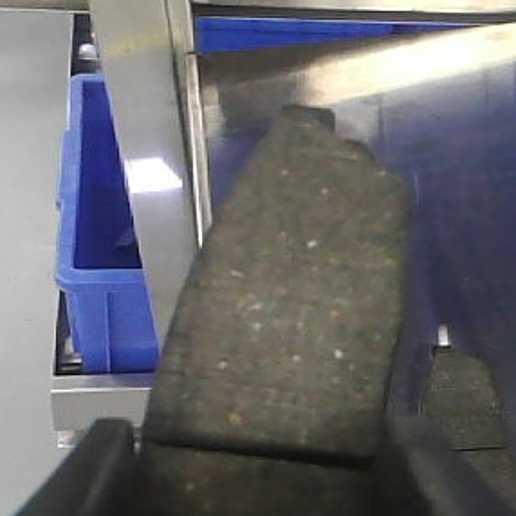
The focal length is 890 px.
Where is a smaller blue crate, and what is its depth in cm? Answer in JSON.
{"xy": [94, 291], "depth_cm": 84.4}
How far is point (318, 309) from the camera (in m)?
0.130
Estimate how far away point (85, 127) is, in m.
1.048
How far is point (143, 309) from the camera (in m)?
0.880
